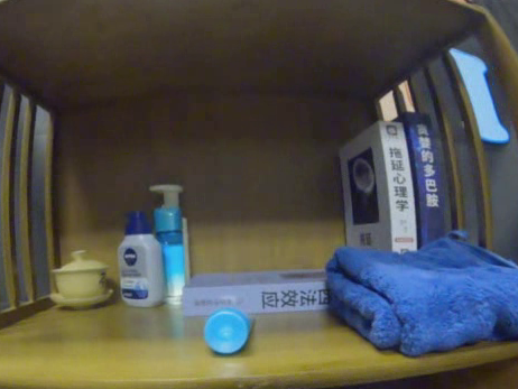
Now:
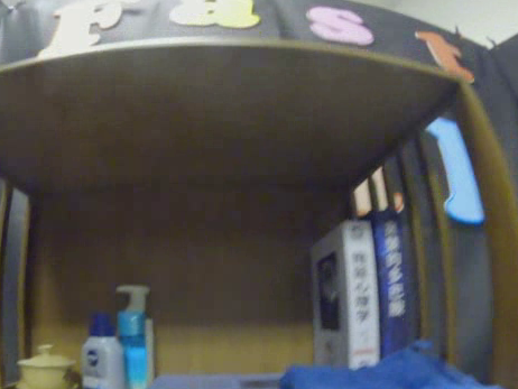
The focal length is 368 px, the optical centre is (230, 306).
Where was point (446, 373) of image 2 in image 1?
[490, 258]
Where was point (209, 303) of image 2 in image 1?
[242, 203]
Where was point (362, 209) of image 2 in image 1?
[389, 115]
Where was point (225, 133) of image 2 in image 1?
[258, 40]
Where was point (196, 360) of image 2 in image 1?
[232, 260]
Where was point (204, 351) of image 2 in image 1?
[239, 250]
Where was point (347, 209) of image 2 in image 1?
[373, 116]
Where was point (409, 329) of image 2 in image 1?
[445, 221]
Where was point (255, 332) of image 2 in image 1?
[288, 231]
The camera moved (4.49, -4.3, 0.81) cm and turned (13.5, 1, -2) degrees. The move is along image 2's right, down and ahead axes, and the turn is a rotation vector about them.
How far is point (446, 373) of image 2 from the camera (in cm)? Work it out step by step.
In image 1: (490, 258)
Lens distortion: too large to triangulate
Depth by eye ≈ 27.0 cm
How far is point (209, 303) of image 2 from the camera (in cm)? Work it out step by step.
In image 1: (242, 203)
Lens distortion: too large to triangulate
Depth by eye ≈ 55.5 cm
